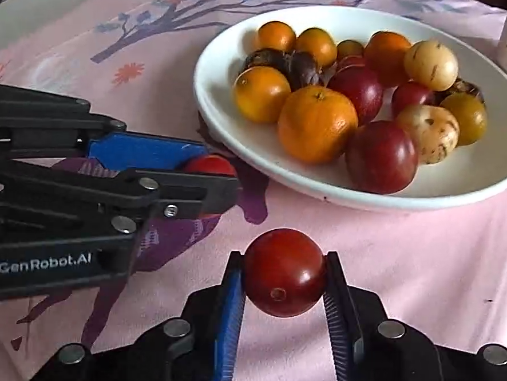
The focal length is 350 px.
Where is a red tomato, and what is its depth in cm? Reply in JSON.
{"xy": [284, 275], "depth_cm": 10.6}
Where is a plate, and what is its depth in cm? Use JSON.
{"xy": [481, 169], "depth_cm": 20.2}
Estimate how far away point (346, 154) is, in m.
0.189
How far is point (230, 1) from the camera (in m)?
0.419
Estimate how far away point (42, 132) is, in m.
0.125
